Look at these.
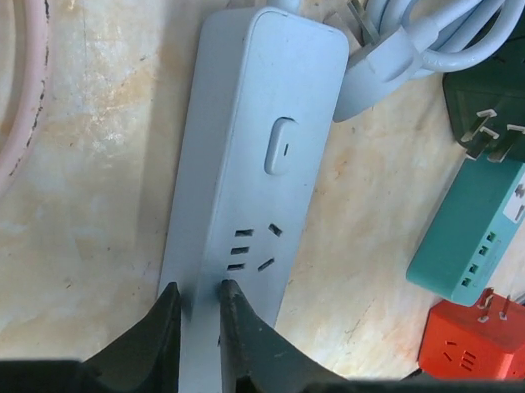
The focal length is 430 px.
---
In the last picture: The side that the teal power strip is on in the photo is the right.
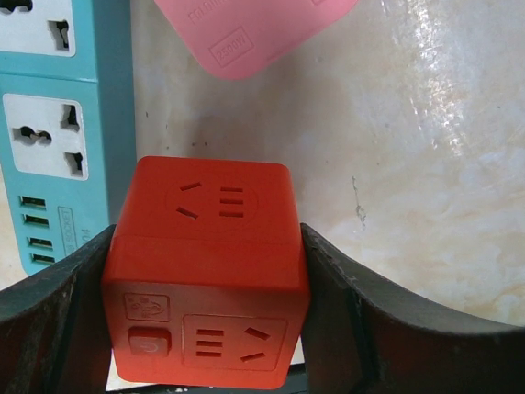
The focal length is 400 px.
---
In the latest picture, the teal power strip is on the left.
